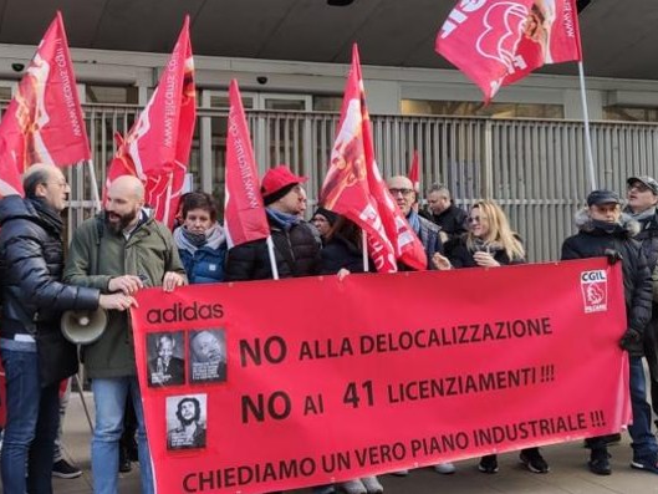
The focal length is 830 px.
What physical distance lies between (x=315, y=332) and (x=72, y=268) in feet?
4.39

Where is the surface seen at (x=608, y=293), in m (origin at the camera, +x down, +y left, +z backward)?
(0.30, -1.80, -5.51)

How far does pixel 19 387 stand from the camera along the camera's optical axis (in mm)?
4154

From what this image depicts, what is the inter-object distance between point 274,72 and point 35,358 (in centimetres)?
824

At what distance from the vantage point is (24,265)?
396cm

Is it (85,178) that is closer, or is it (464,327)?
(464,327)

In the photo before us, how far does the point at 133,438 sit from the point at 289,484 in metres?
1.74

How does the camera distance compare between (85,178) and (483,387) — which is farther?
(85,178)

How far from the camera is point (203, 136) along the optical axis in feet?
31.7

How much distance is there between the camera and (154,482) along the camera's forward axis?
4.13 metres

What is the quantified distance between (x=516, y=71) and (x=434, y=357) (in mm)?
2361

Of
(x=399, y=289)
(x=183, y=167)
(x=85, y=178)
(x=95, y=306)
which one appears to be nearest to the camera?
(x=95, y=306)

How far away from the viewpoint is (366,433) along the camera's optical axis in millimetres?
4657

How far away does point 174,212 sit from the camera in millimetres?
6457

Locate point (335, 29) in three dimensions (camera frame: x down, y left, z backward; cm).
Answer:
(-295, -8, -1133)

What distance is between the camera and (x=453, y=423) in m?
4.92

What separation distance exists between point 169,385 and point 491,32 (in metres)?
3.41

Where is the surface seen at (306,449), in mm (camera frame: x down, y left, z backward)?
(1090, 122, -4486)

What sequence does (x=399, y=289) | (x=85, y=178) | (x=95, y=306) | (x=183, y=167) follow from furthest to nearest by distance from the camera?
(x=85, y=178), (x=183, y=167), (x=399, y=289), (x=95, y=306)

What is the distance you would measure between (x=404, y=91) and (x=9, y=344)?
938 centimetres

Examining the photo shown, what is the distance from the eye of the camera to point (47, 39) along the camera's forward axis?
5.33 meters

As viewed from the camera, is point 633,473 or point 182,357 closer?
point 182,357

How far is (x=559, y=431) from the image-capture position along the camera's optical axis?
5.26 meters
